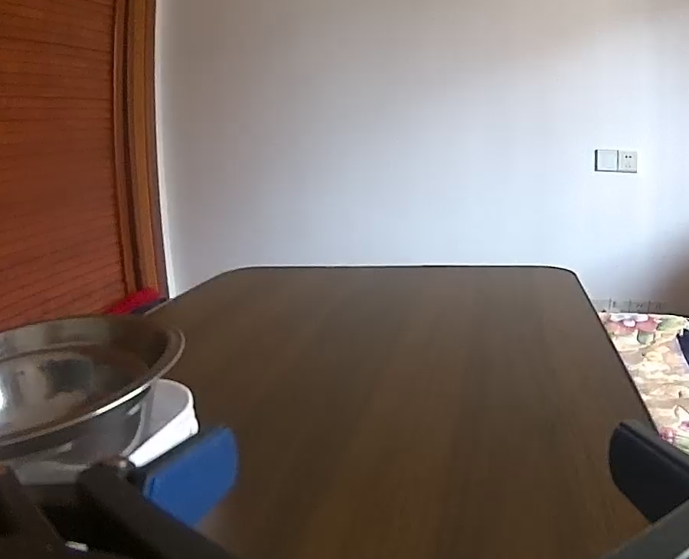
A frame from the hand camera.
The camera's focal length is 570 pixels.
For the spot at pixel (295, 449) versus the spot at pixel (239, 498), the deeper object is the spot at pixel (295, 449).
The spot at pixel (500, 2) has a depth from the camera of 1.8 meters.
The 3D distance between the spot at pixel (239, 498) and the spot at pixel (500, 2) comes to 2.0 meters.
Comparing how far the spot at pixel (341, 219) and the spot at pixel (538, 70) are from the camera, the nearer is the spot at pixel (538, 70).
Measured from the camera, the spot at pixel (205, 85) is 2.1 meters away.
